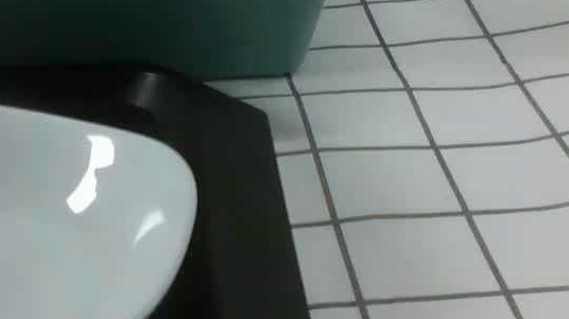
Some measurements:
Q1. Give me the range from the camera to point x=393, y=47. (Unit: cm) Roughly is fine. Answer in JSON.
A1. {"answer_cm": 45}

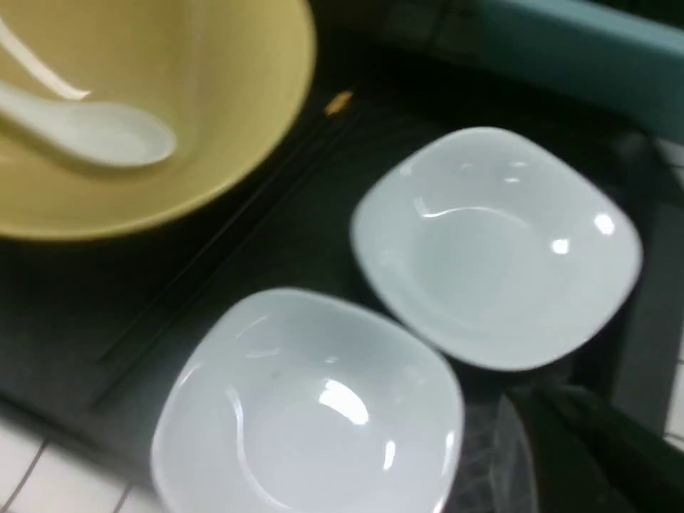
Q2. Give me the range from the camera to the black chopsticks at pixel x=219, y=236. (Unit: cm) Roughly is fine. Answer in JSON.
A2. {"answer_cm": 37}

